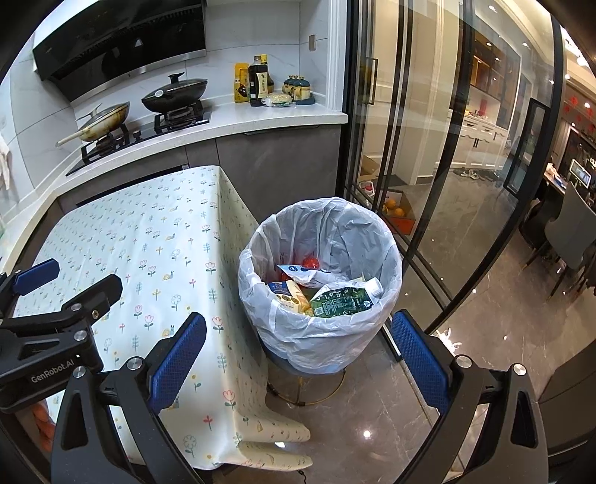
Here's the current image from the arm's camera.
<question>What's the camera depth reading for the green printed carton @ x=343, y=300? (Unit: cm)</question>
<answer>38.7 centimetres</answer>
<question>please estimate depth for the translucent white bag @ x=335, y=231
(Unit: cm)</question>
<answer>47.6 centimetres</answer>
<question>Which one is farther, camera-wise: the trash bin @ x=320, y=346 or the grey marble floor @ x=373, y=410?</question>
<answer>The grey marble floor</answer>
<question>Which is further into the scene, the spot at x=315, y=166 or the spot at x=165, y=155?</question>
<answer>The spot at x=315, y=166</answer>
